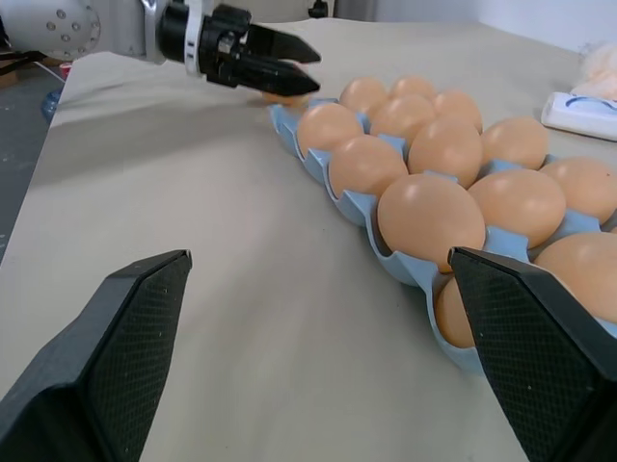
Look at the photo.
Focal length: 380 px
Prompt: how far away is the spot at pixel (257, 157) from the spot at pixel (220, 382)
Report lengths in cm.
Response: 18.5 centimeters

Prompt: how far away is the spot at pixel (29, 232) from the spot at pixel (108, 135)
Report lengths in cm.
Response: 13.0 centimeters

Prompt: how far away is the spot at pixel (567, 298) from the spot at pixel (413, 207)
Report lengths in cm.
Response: 10.3 centimeters

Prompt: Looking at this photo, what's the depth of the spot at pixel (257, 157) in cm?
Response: 28.8 centimeters

